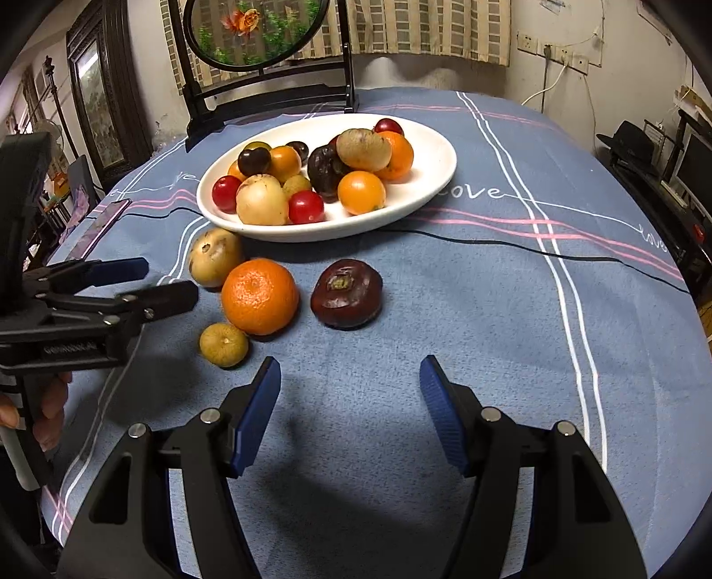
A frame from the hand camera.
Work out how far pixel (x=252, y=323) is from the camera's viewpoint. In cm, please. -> approximately 13.9 centimeters
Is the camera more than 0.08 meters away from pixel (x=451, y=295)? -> yes
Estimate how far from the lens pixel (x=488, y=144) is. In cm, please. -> approximately 28.5 centimeters
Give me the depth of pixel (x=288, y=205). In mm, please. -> approximately 185 millimeters
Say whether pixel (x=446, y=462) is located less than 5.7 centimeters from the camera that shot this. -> no
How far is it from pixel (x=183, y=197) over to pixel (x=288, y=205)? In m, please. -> approximately 0.174 meters
